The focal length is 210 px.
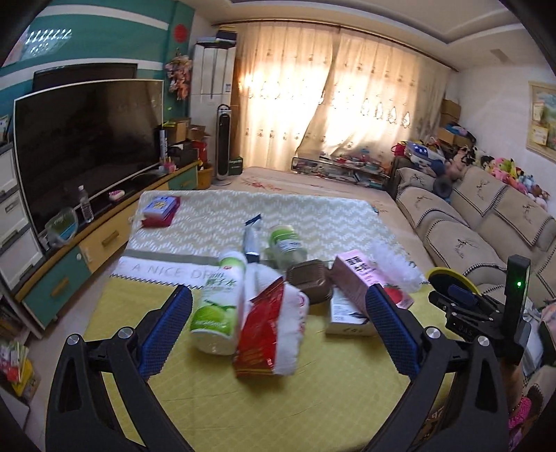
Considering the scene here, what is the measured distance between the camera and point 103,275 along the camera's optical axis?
1.048m

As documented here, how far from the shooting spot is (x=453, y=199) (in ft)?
5.419

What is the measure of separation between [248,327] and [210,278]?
0.083 m

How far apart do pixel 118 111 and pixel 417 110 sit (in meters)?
3.341

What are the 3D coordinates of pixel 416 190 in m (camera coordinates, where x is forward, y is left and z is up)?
(1.753, -1.371, 0.381)

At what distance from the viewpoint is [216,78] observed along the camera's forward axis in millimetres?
1982

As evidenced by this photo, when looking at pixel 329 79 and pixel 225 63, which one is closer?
pixel 225 63

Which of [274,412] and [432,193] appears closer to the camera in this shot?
[274,412]

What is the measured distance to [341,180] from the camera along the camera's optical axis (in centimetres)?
247.7

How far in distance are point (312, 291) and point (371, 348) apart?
11.7cm

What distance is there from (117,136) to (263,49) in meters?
2.134

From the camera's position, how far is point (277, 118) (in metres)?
2.573

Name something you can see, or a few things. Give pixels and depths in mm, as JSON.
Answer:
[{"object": "green lid", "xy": [285, 240], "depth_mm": 341}, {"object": "glossy red crinkled packet", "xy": [258, 334], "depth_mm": 191}, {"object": "table", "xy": [179, 382], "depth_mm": 172}, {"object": "pink carton", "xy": [361, 275], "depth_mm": 253}, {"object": "white plastic bottle", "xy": [219, 306], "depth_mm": 213}, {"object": "squat brown ribbed container", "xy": [309, 281], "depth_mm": 275}]

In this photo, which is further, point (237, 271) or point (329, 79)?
point (329, 79)

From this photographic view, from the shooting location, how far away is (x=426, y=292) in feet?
1.059

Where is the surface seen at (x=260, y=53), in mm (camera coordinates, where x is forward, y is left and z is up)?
(2102, 212, 2313)

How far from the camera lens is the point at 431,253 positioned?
1263 millimetres

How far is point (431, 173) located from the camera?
1.863 meters
